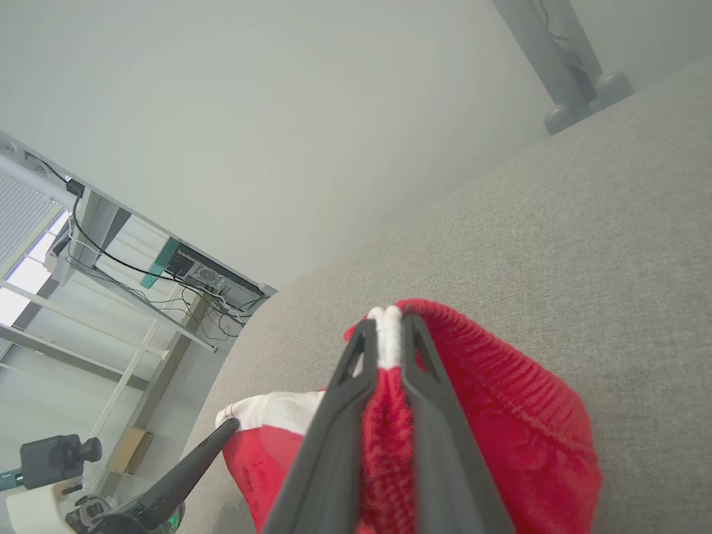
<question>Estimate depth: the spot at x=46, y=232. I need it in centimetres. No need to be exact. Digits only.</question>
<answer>157</answer>
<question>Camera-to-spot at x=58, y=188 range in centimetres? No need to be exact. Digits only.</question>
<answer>104</answer>
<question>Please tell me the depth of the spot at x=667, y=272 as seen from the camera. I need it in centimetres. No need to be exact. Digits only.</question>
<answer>17</answer>
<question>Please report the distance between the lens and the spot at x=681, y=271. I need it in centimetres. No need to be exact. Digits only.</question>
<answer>16</answer>
